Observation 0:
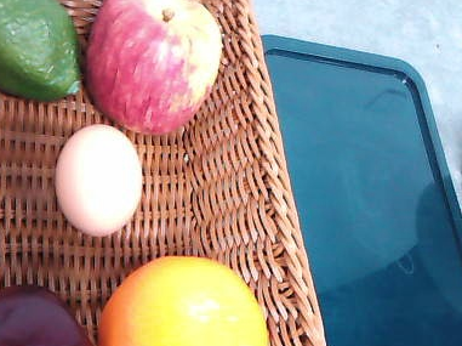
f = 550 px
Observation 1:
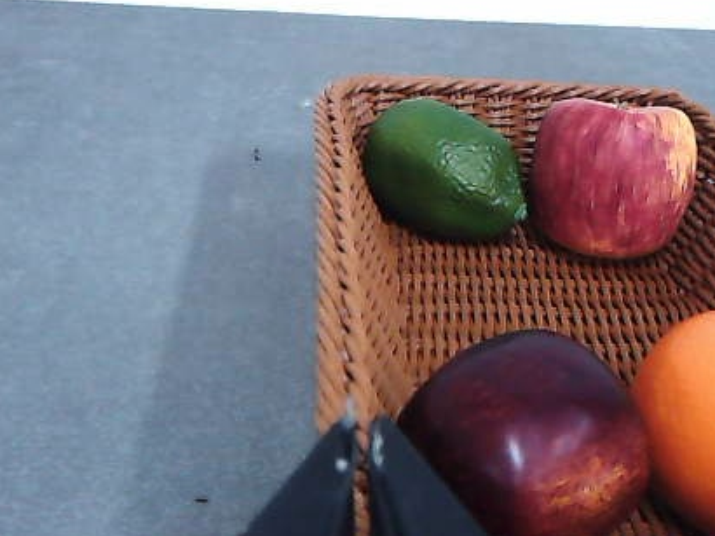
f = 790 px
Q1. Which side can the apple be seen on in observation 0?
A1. left

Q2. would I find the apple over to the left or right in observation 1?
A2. right

